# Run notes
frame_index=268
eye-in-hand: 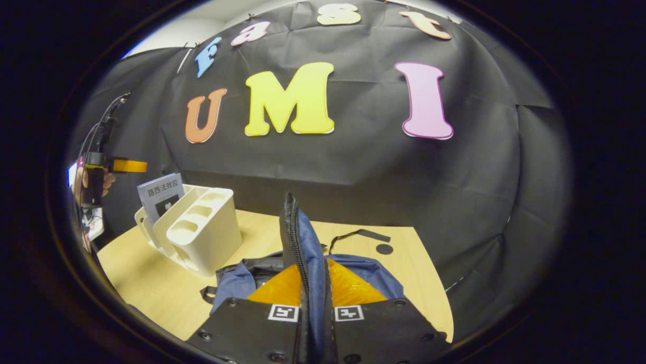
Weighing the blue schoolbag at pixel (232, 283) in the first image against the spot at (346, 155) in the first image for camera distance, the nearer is the blue schoolbag at pixel (232, 283) in the first image.
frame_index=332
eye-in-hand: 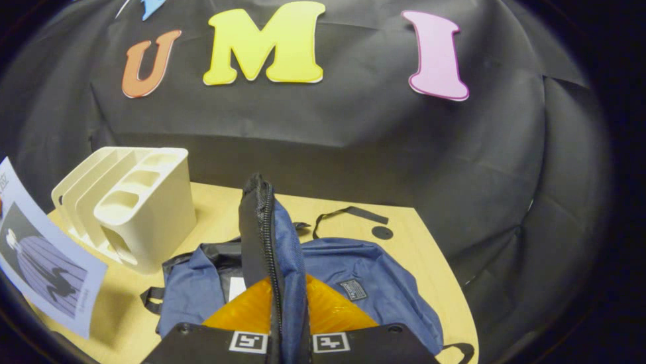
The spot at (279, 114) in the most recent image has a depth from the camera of 53 cm.
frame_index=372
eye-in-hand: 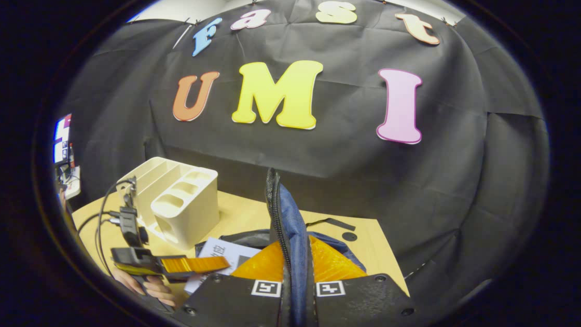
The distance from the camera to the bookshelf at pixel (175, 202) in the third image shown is 37 cm.
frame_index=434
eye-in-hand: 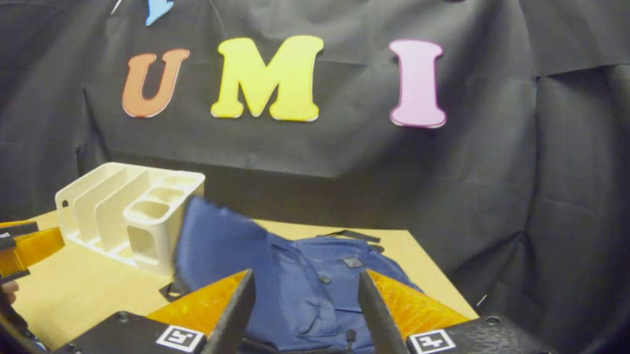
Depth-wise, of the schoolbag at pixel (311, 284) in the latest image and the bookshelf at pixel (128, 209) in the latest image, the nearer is the schoolbag.
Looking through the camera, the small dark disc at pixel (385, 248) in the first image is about 47 cm away.
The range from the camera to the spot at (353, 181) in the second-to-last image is 57 cm.
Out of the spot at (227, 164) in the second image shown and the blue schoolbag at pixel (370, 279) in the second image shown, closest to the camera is the blue schoolbag at pixel (370, 279) in the second image shown.
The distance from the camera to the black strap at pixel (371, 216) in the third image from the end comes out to 57 cm.
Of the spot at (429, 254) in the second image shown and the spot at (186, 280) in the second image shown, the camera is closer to the spot at (186, 280) in the second image shown.
